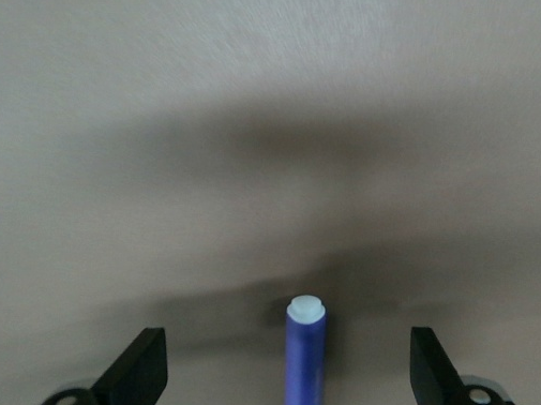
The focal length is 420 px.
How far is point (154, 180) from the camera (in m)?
0.159
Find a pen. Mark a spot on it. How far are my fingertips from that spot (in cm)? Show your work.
Where the fingertips would meet: at (289, 337), depth ≈ 16.4 cm
Pen: at (304, 368), depth ≈ 16.6 cm
Ahead = object depth - fingertip depth = 16.6 - 16.4 = 0.2 cm
Right of the fingertips ≈ 0.6 cm
Down from the fingertips ≈ 1.3 cm
Distance = sqrt(ahead^2 + right^2 + down^2) = sqrt(0.2^2 + 0.6^2 + 1.3^2) = 1.4 cm
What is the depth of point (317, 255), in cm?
16.9
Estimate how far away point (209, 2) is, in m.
0.144
